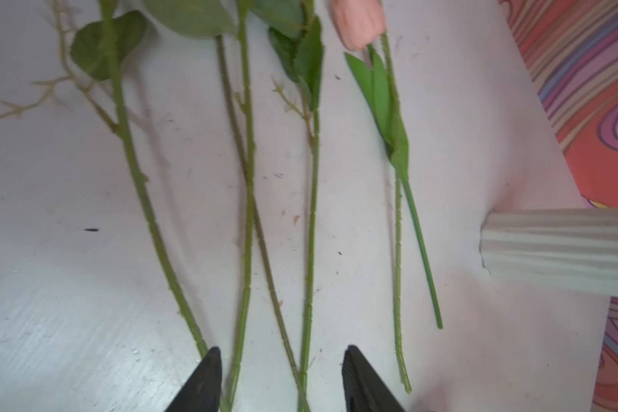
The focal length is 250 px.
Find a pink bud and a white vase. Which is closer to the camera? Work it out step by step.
Pink bud: at (359, 17), depth ~ 19.2 cm
White vase: at (570, 249), depth ~ 25.2 cm
Comparison: 19.2 < 25.2
Closer: pink bud
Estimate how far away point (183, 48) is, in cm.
15.9
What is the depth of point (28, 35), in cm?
12.6
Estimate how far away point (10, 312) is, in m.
0.12
